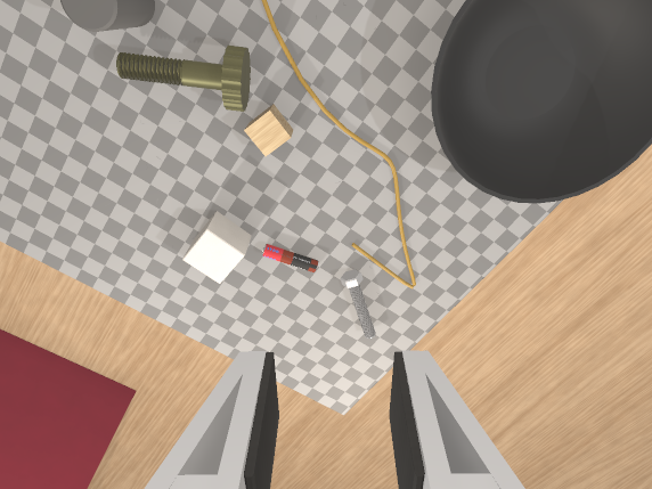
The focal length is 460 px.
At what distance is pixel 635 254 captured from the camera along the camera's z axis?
3.727ft

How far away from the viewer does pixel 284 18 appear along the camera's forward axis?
29.0 cm

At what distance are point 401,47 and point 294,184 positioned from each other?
0.12 meters

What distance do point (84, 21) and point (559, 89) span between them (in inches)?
11.38

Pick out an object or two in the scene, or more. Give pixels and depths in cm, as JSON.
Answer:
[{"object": "cylinder", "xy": [106, 1], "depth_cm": 23.5}, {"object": "battery", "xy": [290, 258], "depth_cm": 36.0}, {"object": "cube", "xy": [269, 130], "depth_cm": 30.1}, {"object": "bowl", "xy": [560, 79], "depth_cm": 30.1}, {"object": "bolt", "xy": [195, 73], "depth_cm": 28.1}]

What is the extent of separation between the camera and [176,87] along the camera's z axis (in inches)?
12.22

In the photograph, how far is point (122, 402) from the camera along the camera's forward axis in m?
1.30

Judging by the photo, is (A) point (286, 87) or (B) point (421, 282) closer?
(A) point (286, 87)

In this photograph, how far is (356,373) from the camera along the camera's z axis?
1.406 feet

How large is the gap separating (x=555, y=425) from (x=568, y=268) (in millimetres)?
589

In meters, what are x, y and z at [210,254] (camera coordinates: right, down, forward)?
(-0.084, 0.008, 0.333)

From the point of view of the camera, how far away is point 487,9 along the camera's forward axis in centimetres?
27.2

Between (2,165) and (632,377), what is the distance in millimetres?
1579

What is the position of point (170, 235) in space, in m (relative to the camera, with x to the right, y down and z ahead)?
(-0.123, -0.007, 0.363)

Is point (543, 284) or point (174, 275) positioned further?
point (543, 284)

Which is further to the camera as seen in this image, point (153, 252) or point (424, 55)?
point (153, 252)

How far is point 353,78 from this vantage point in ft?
1.00

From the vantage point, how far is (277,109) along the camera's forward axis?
0.31 m
